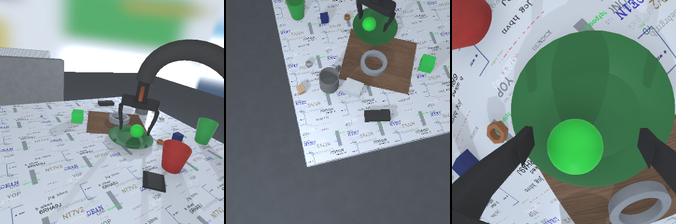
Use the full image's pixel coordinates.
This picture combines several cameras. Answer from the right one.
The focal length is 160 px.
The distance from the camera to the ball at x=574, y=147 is 5.1 inches.
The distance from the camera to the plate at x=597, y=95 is 6.6 inches.
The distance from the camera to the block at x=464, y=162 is 8.0 inches.
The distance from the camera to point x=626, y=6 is 5.3 inches.
